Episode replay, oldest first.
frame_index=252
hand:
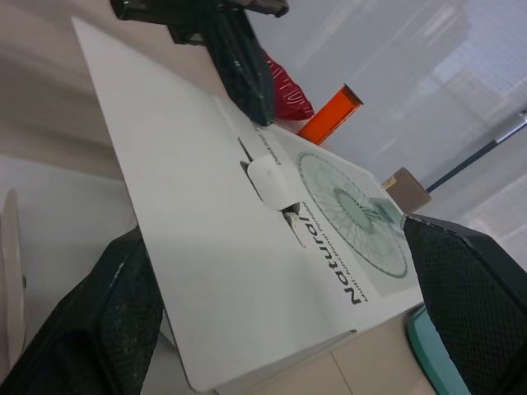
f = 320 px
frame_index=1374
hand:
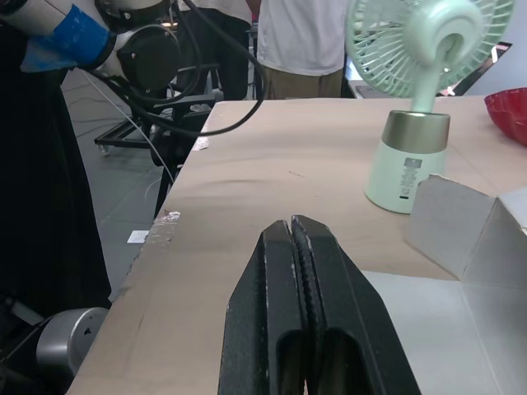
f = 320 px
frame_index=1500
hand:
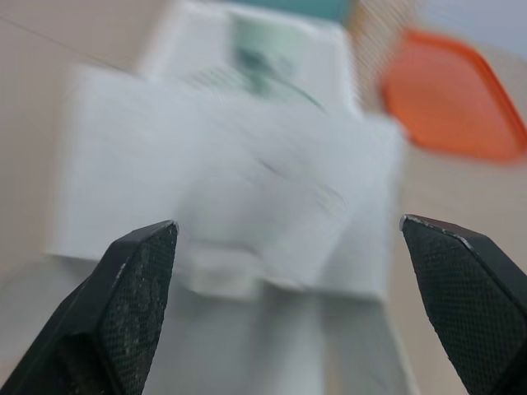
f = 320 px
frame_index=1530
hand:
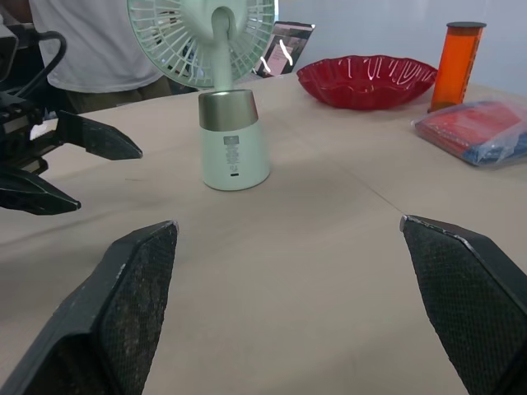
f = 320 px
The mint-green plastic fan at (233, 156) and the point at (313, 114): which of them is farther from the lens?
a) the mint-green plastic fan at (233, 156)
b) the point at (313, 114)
b) the point at (313, 114)

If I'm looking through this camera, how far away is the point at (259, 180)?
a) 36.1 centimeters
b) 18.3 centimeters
a) 36.1 centimeters

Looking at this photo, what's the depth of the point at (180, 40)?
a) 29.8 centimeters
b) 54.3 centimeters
a) 29.8 centimeters

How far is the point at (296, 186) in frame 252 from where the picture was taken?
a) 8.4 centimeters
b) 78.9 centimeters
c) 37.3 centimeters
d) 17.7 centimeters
d) 17.7 centimeters

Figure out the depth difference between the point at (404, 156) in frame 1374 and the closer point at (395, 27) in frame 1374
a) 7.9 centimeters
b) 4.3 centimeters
b) 4.3 centimeters

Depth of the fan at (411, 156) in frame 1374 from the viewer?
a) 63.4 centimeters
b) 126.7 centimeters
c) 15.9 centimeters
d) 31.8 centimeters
d) 31.8 centimeters

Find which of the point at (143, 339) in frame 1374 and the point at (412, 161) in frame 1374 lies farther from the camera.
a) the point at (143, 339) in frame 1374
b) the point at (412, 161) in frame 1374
b) the point at (412, 161) in frame 1374

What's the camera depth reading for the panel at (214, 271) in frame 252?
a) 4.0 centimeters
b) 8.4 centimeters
b) 8.4 centimeters

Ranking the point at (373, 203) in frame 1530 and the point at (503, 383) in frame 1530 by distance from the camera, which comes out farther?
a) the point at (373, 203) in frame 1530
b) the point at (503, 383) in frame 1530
a) the point at (373, 203) in frame 1530

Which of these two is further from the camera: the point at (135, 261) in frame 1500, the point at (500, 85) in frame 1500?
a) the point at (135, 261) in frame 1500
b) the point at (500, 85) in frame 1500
b) the point at (500, 85) in frame 1500

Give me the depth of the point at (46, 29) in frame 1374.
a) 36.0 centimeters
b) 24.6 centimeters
b) 24.6 centimeters

